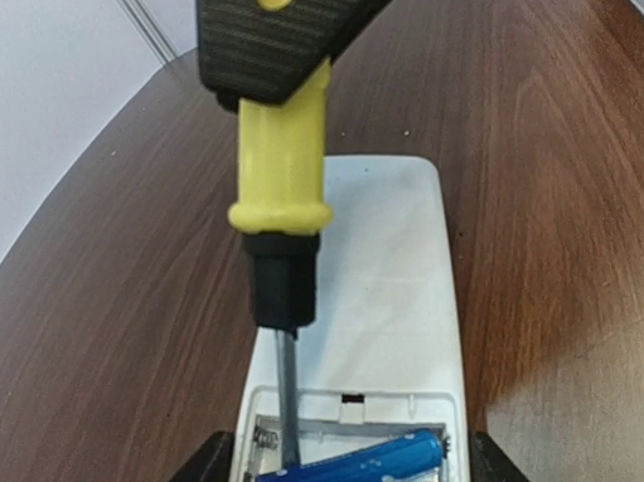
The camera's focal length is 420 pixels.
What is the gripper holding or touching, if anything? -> A yellow-handled screwdriver is held by the black part at the top, and dark fingers at the bottom sit against both sides of a white remote control.
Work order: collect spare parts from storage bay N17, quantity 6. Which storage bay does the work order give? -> The work order gives storage bay N17.
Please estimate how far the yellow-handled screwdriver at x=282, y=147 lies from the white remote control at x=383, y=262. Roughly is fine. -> around 6 centimeters
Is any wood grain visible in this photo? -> Yes, wood grain is visible in this photo.
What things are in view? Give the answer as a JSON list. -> ["white remote control", "blue battery", "yellow-handled screwdriver", "brown wooden surface", "black gripper parts"]
